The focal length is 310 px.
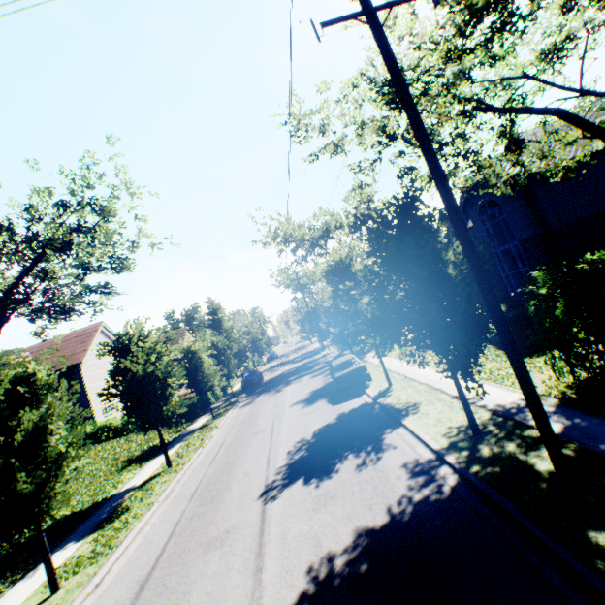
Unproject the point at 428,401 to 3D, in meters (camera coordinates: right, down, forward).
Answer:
(4.45, 3.51, 11.01)

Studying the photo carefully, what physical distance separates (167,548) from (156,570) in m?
0.79

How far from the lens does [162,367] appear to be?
46.0ft

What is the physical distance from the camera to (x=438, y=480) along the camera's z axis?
6.72m

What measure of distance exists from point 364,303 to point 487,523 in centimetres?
469

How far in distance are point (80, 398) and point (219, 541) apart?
101ft

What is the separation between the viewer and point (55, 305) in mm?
15200

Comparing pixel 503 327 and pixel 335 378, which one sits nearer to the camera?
pixel 503 327

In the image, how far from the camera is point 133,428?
86.8 feet

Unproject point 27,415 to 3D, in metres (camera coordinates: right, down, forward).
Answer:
(-6.48, 2.66, 7.37)

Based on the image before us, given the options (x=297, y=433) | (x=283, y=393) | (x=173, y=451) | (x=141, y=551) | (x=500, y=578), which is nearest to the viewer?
(x=500, y=578)

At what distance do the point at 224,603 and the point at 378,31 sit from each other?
419 inches

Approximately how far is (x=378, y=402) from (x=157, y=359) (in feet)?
33.9

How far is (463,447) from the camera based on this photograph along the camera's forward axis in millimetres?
7385

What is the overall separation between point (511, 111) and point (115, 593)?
1842 centimetres

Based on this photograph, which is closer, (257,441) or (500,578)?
(500,578)

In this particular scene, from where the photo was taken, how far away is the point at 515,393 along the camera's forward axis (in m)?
9.22

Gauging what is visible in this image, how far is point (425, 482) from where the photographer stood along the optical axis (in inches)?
268

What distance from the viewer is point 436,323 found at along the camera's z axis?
7.18m

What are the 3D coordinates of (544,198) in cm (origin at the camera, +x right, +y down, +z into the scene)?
(1397, -602, 1780)

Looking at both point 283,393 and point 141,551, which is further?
point 283,393

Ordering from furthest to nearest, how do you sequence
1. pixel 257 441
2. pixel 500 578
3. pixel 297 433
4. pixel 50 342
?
pixel 50 342
pixel 257 441
pixel 297 433
pixel 500 578

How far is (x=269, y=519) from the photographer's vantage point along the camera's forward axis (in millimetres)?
7583
